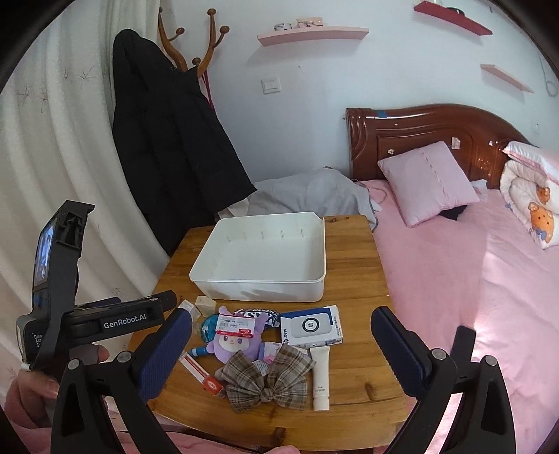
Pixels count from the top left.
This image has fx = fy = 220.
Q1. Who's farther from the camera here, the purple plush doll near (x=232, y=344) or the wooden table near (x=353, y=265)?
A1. The wooden table, by depth.

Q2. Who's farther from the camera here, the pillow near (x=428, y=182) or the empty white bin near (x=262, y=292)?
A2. The pillow, by depth.

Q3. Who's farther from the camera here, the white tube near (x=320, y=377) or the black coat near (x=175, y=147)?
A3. The black coat, by depth.

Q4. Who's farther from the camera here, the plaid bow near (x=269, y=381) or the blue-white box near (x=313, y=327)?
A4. The blue-white box, by depth.

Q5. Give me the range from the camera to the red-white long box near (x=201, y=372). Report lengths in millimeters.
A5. It's about 363 millimeters away.

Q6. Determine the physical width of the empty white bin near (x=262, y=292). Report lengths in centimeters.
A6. Close to 33.6 centimeters.

